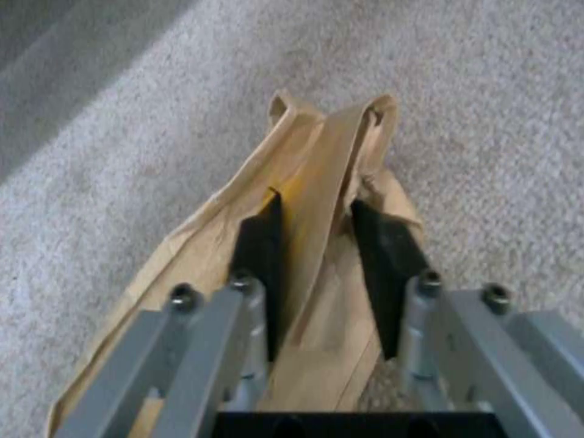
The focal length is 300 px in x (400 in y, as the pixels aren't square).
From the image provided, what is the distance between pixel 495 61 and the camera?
16.5cm

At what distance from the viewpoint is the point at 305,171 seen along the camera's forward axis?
14.2 centimetres

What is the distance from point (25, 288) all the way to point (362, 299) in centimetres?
23.5

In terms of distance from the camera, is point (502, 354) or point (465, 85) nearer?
point (502, 354)

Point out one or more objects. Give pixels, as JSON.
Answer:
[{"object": "crumpled brown paper bag", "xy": [317, 164]}]

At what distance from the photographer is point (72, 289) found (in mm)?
197

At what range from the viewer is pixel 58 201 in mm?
229

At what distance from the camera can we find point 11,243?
22.9cm

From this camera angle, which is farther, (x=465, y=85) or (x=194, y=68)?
(x=194, y=68)

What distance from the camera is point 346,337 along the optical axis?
12.6cm

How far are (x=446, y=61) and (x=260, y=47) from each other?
4.99 inches

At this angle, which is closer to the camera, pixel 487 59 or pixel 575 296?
pixel 575 296

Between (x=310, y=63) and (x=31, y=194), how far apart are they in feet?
0.782

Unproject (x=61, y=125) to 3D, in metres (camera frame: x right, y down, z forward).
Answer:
(-0.204, -0.062, 0.261)

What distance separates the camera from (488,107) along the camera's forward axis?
0.158m

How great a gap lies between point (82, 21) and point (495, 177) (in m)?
0.391

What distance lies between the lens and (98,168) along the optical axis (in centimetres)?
22.8

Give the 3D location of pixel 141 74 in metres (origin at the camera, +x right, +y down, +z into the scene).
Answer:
(-0.128, -0.093, 0.252)
